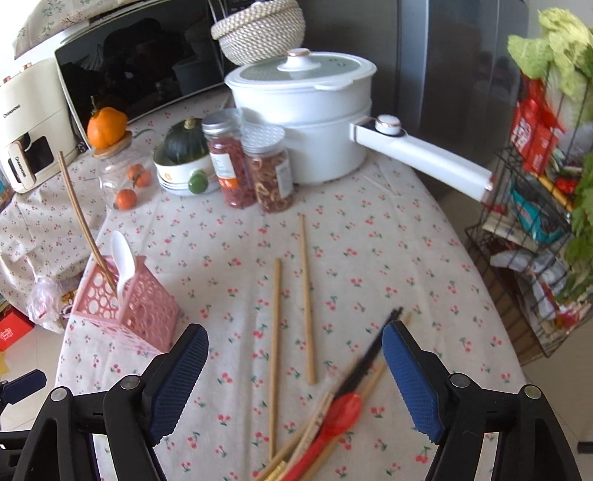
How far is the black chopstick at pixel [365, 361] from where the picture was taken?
25.7 cm
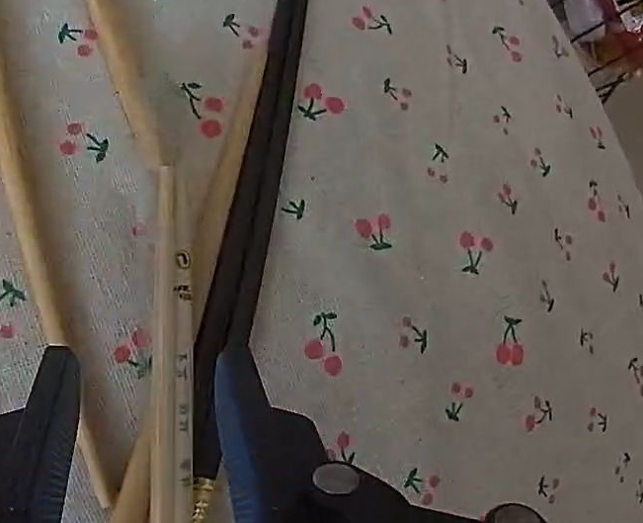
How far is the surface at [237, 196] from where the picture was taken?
16.9 cm
